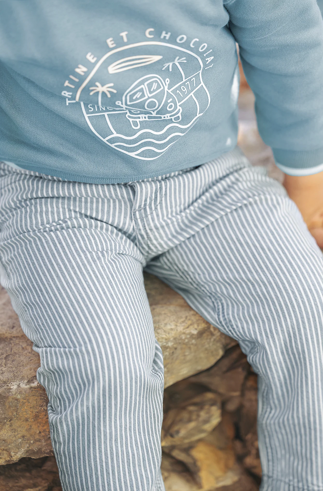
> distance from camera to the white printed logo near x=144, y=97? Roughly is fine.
approx. 54 cm
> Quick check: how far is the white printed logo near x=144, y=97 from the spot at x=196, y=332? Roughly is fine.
approx. 24 cm
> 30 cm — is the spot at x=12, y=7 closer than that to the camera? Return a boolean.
false
